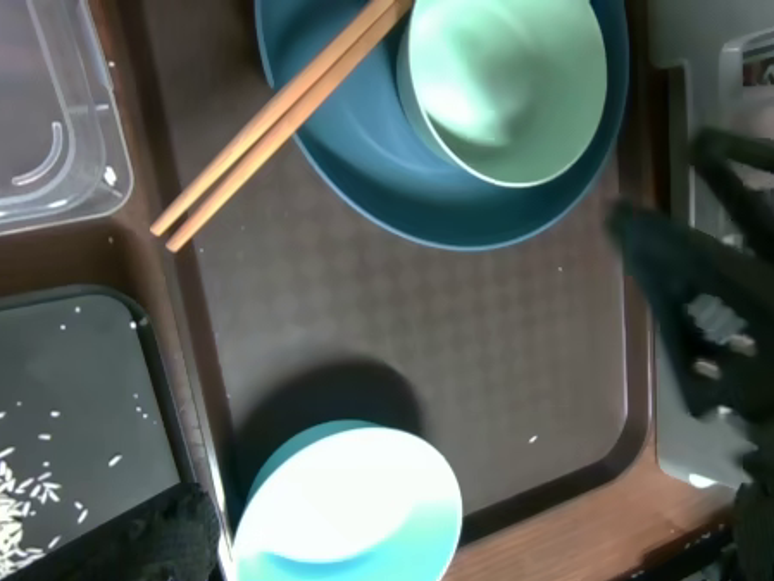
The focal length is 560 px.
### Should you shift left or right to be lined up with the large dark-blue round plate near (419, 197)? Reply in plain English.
Left, judging by the image.

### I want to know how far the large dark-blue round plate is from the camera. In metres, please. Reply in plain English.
That's 0.316 m.

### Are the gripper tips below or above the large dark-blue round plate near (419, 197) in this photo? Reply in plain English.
The gripper tips appear below the large dark-blue round plate near (419, 197) in the photo.

